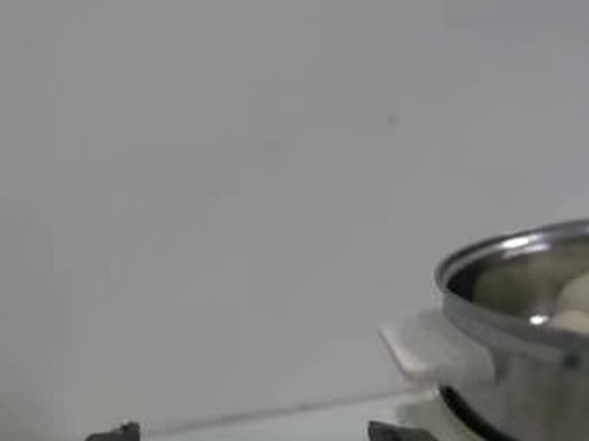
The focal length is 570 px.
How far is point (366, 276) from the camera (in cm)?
66.3
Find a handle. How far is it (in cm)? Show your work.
Location: (440, 358)
Edges: (398, 367), (474, 341)
Apparent size = √((474 − 398)² + (367 − 341)²) = 80 px
True size ≈ 4.2 cm
Depth = focal length × true size ÷ apparent size = 570 × 4.2 ÷ 80 = 29.9 cm
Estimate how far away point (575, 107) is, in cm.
62.5
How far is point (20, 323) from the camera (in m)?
0.659
